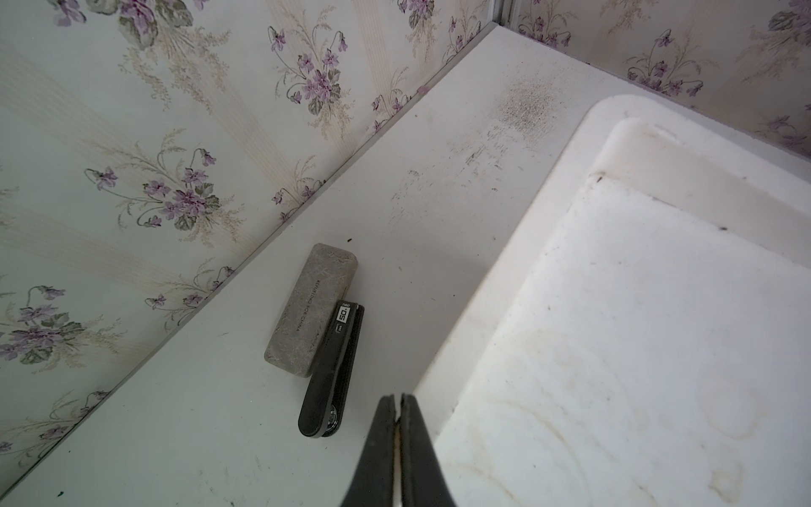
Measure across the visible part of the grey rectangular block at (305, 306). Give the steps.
Actual span ≈ 6.4 cm
Endpoints: (288, 298), (330, 317)
Apparent span = √((330 - 288)² + (317 - 298)²) = 46 px
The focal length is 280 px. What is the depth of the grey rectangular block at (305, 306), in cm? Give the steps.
Distance from the camera = focal length × actual span / apparent span = 280 × 6.4 / 46 = 39.0 cm
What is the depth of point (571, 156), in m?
0.12
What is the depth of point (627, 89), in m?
0.48
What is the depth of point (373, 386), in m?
0.36
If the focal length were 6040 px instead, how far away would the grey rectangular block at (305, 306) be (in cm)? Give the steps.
Distance from the camera = focal length × actual span / apparent span = 6040 × 6.4 / 46 = 840.3 cm
